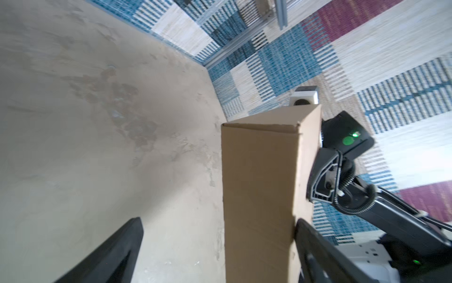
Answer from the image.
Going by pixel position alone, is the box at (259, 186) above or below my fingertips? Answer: above
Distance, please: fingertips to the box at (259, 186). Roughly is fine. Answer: around 0.04 m
